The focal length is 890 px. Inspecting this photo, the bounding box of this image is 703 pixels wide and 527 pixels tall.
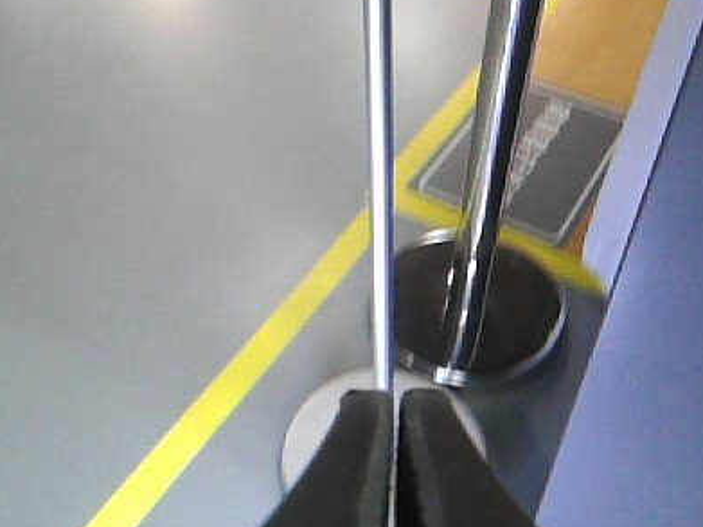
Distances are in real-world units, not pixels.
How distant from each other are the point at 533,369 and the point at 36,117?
1.022m

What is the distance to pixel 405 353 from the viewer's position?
123.9cm

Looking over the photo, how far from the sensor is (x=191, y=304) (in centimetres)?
135.1

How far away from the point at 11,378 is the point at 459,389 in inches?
24.16

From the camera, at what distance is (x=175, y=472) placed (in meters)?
1.166

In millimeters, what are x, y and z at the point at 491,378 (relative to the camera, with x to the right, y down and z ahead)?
(192, 157, 1224)

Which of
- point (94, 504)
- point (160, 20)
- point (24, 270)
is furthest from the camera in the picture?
point (160, 20)

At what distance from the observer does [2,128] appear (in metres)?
1.660

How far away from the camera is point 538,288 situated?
1301mm

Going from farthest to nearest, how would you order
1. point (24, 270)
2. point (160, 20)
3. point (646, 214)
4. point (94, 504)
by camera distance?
point (160, 20)
point (24, 270)
point (94, 504)
point (646, 214)

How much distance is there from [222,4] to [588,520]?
1506 millimetres

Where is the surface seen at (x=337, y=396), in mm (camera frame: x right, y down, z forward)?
(-19, 176, 1198)

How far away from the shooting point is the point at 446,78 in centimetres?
176.4

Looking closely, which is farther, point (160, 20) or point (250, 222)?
point (160, 20)

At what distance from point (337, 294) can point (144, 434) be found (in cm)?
34.3

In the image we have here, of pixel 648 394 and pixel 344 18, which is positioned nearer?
pixel 648 394

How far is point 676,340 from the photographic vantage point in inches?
22.45

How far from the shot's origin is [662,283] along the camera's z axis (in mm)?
542

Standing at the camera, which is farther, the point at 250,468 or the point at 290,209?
the point at 290,209

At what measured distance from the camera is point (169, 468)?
1169 millimetres

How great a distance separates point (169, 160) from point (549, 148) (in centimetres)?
68.5

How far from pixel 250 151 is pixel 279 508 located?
1534 mm

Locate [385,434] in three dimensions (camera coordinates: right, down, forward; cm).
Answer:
(0.4, 1.9, 10.2)
